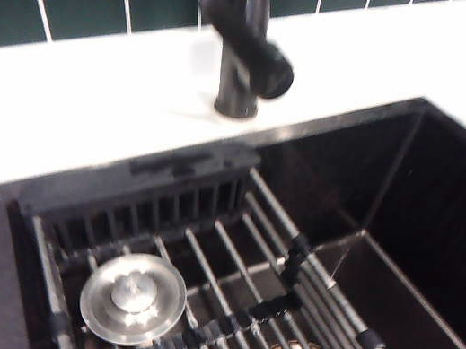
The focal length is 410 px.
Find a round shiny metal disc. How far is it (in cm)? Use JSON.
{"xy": [132, 300], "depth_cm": 33.4}
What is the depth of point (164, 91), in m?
0.458
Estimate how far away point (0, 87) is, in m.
0.391
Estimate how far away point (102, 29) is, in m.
0.405
